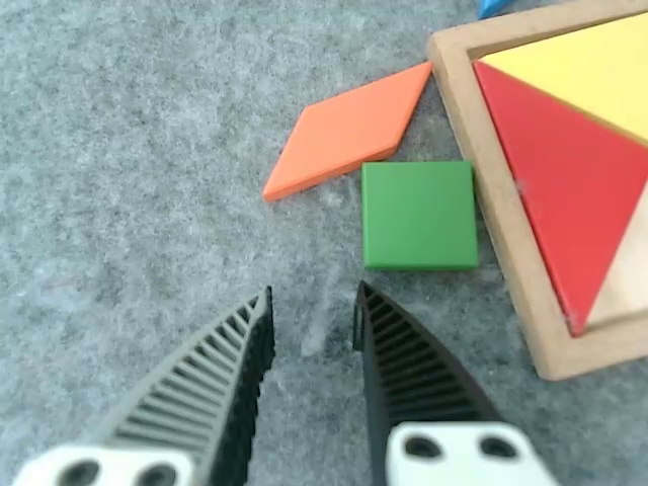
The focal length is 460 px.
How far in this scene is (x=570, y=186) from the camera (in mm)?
148

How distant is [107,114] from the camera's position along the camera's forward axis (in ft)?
0.54

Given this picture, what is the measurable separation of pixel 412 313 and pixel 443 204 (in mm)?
37

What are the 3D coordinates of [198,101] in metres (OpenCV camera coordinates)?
(-0.044, -0.051, 0.164)

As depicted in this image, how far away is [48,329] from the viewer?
148 mm

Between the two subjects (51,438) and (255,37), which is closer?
(51,438)

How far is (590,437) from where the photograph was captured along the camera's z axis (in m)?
0.14

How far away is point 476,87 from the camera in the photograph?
0.15 m

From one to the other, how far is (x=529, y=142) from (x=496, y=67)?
29mm

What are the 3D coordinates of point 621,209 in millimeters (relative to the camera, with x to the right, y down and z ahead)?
(95, -11, 146)

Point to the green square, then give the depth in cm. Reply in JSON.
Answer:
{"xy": [418, 214], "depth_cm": 14.3}

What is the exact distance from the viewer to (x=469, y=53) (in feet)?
0.52

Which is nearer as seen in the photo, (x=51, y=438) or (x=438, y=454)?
(x=438, y=454)

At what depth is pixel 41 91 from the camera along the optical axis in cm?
16.5

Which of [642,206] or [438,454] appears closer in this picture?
[438,454]

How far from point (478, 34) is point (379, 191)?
68 millimetres

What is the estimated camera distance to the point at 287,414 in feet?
0.47

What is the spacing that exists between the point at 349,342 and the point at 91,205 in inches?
3.90
